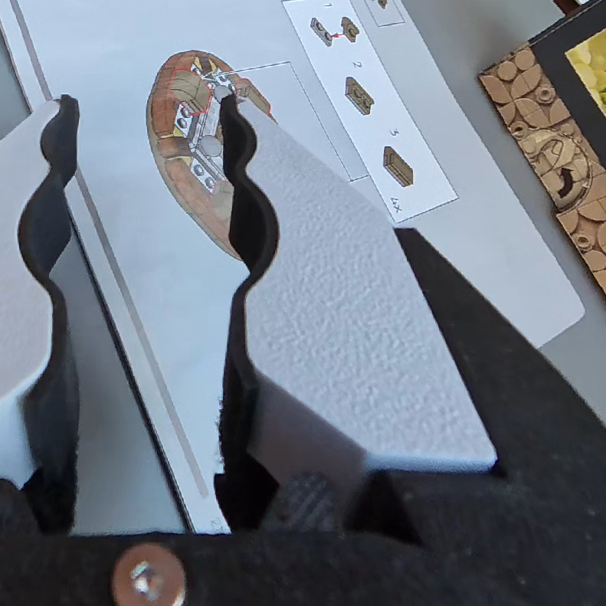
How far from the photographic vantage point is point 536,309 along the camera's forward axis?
252 millimetres

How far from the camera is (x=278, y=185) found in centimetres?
10.3

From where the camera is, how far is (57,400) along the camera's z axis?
7.4 cm

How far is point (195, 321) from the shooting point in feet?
0.559

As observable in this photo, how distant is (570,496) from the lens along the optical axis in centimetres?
7.4

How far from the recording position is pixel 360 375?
3.12 inches

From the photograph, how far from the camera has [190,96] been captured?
0.187 m

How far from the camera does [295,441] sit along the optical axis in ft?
0.249
